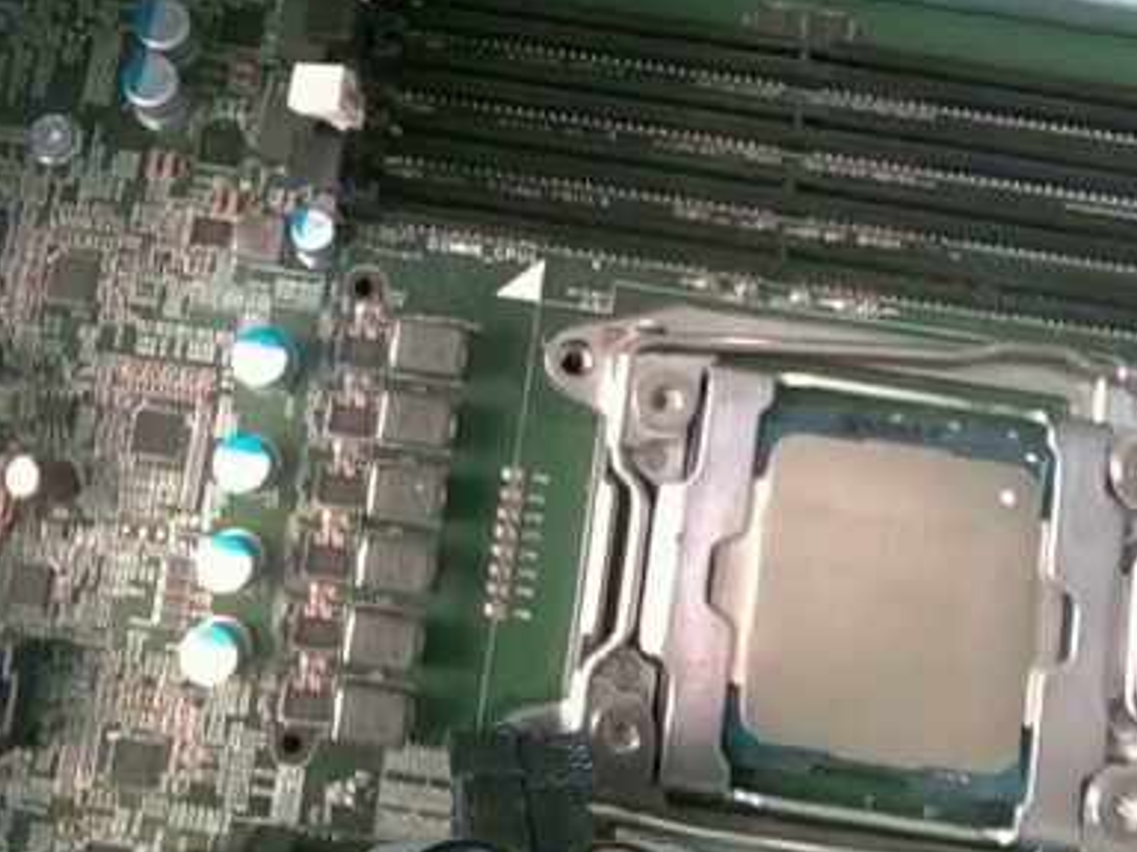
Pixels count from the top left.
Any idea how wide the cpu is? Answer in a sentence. The true width of the cpu is 46 mm.
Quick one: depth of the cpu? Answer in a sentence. Relative to the camera, the cpu sits at a depth of 163 mm.
